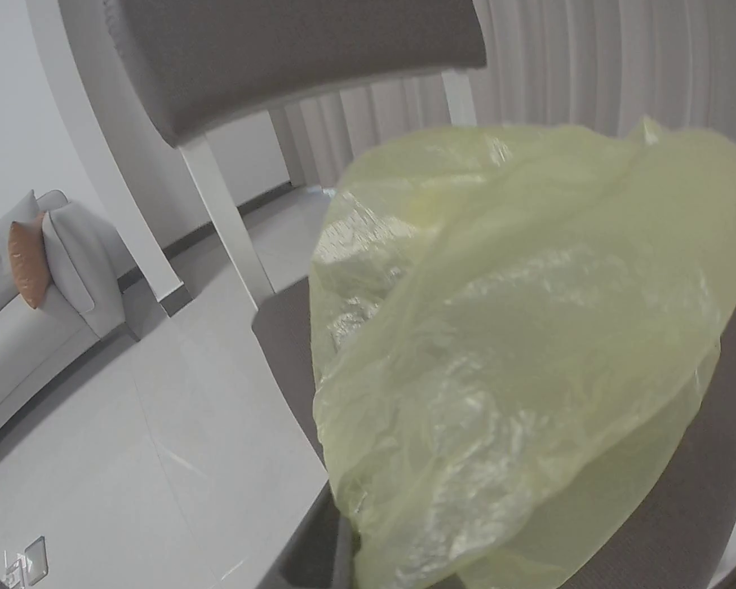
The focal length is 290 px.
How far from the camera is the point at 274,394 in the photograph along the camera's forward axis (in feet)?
2.352

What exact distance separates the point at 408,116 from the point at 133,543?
5.926 feet

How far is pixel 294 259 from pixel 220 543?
1079mm

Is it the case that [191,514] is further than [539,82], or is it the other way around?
[539,82]

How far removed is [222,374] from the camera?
31.49 inches

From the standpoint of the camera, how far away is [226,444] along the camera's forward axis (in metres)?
0.611

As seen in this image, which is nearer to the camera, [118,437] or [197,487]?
[197,487]

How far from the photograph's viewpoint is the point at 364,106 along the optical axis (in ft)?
4.490

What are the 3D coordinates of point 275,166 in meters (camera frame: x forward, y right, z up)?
(2.012, -0.667, 0.949)

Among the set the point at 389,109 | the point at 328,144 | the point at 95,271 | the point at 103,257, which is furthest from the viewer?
the point at 328,144

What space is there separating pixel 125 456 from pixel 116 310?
58.4 cm

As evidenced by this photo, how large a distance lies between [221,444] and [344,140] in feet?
5.285

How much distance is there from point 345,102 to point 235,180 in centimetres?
92.0

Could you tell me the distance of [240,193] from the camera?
1882 mm

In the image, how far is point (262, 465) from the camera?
22.03 inches

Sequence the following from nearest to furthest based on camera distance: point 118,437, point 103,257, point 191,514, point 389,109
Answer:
point 191,514 → point 118,437 → point 103,257 → point 389,109

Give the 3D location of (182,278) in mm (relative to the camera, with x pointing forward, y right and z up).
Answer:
(1394, -984, 103)

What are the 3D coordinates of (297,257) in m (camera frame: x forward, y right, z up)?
(1.289, -0.312, 0.166)

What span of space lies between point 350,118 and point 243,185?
90.6 cm

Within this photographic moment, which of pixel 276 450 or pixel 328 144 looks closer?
pixel 276 450

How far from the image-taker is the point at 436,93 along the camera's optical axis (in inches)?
43.81

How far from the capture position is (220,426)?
0.657m

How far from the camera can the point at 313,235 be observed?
1456 mm
